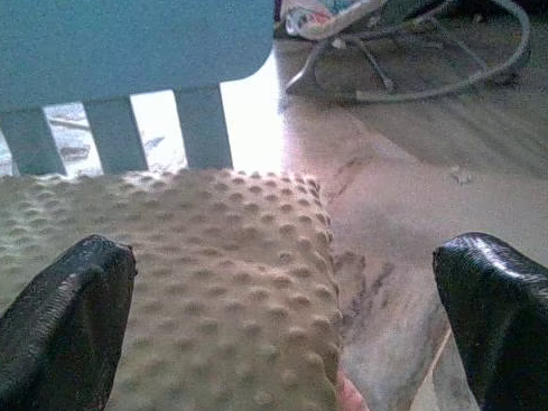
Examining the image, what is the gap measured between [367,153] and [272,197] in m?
0.72

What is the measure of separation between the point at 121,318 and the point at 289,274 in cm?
20.5

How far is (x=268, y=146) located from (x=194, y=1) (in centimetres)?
72.8

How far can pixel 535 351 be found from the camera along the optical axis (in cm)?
7.0

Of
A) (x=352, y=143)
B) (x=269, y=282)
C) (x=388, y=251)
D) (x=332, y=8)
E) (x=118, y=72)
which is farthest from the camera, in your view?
(x=332, y=8)

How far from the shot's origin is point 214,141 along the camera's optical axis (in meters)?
0.44

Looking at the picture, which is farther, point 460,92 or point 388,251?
point 460,92

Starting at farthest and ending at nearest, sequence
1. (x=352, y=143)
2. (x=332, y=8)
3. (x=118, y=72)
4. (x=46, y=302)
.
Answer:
(x=332, y=8)
(x=352, y=143)
(x=118, y=72)
(x=46, y=302)

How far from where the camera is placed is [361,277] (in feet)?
2.66

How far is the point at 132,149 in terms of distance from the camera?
445mm

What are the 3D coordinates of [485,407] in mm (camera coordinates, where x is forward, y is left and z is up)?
(84, -39, -37)

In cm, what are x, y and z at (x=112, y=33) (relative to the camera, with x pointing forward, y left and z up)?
(38.9, 13.8, 14.7)

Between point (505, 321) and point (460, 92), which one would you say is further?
point (460, 92)

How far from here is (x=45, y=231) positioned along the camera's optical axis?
1.149 feet

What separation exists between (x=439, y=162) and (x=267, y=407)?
2.859 ft

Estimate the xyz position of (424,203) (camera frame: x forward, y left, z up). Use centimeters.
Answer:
(91.8, -29.7, 0.4)

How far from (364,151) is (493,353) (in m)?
1.00

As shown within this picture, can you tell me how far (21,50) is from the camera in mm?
395

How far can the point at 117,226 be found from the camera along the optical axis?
0.35 meters

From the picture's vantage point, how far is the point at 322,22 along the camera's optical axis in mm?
1119

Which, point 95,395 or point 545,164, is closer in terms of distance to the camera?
point 95,395

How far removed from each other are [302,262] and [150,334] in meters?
0.11

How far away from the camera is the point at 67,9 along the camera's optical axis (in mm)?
378
